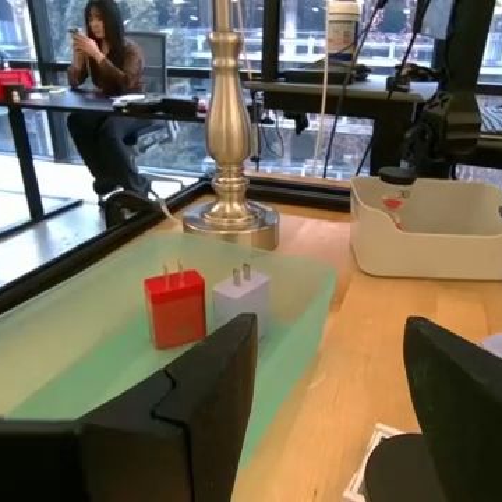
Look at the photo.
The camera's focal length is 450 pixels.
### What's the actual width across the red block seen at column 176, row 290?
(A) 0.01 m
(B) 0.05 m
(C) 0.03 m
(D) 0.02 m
B

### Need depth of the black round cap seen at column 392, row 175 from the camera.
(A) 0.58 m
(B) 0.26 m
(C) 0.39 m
A

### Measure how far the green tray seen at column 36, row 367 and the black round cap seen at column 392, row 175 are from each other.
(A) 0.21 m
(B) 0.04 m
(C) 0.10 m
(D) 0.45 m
D

